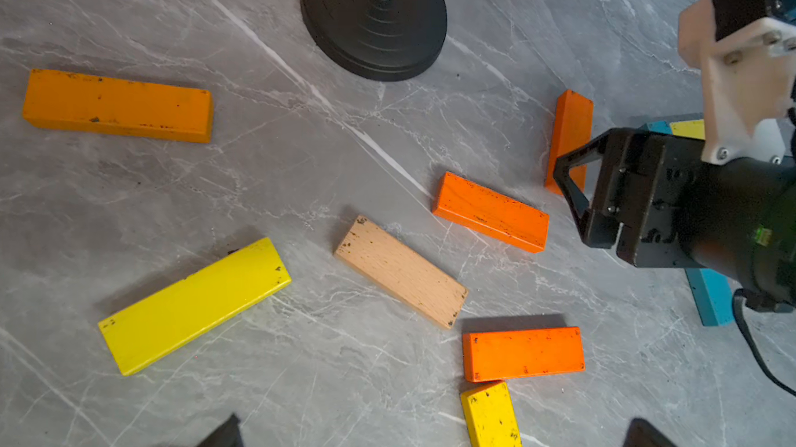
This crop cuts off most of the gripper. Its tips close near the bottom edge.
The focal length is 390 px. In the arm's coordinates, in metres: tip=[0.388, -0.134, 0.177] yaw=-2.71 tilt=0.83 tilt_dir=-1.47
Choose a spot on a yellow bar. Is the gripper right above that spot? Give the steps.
Yellow bar: at (211, 296)
Going straight down, the gripper lands at: (350, 388)
Offset right in the image ≈ -0.079 m
Offset up in the image ≈ 0.048 m
Image right, in the arm's axes = (cos(yaw), sin(yaw)) = (cos(-2.71), sin(-2.71)) = (-0.908, -0.418)
Image up, in the arm's axes = (-sin(yaw), cos(yaw)) = (0.418, -0.908)
Move = offset right · image right + offset up · image up = -0.079 · (-0.908, -0.418) + 0.048 · (0.418, -0.908) = (0.092, -0.011) m
Target = tip + move = (0.388, -0.134) + (0.092, -0.011) = (0.480, -0.145) m
Distance to move = √(0.092² + (-0.011)²) = 0.093 m
Lined up (within 0.02 m)? 0.093 ≥ 0.02, so no
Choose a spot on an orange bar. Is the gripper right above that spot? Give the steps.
Orange bar: at (540, 351)
Going straight down, the gripper lands at: (350, 388)
Offset right in the image ≈ 0.129 m
Offset up in the image ≈ 0.020 m
Image right, in the arm's axes = (cos(yaw), sin(yaw)) = (cos(-2.71), sin(-2.71)) = (-0.908, -0.418)
Image up, in the arm's axes = (-sin(yaw), cos(yaw)) = (0.418, -0.908)
Move = offset right · image right + offset up · image up = 0.129 · (-0.908, -0.418) + 0.020 · (0.418, -0.908) = (-0.109, -0.072) m
Target = tip + move = (0.388, -0.134) + (-0.109, -0.072) = (0.279, -0.206) m
Distance to move = √((-0.109)² + (-0.072)²) = 0.131 m
Lined up (within 0.02 m)? 0.131 ≥ 0.02, so no
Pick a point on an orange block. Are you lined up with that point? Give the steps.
Orange block: at (470, 204)
Going straight down, the gripper lands at: (350, 388)
Offset right in the image ≈ 0.077 m
Offset up in the image ≈ 0.115 m
Image right, in the arm's axes = (cos(yaw), sin(yaw)) = (cos(-2.71), sin(-2.71)) = (-0.908, -0.418)
Image up, in the arm's axes = (-sin(yaw), cos(yaw)) = (0.418, -0.908)
Move = offset right · image right + offset up · image up = 0.077 · (-0.908, -0.418) + 0.115 · (0.418, -0.908) = (-0.022, -0.137) m
Target = tip + move = (0.388, -0.134) + (-0.022, -0.137) = (0.366, -0.271) m
Distance to move = √((-0.022)² + (-0.137)²) = 0.139 m
Lined up (within 0.02 m)? 0.139 ≥ 0.02, so no
